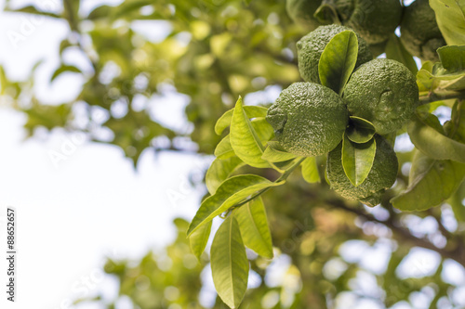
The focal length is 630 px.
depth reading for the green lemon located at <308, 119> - 49.0 cm
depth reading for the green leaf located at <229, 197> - 51.8 cm
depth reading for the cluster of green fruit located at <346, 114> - 50.6 cm
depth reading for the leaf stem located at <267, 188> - 56.6 cm
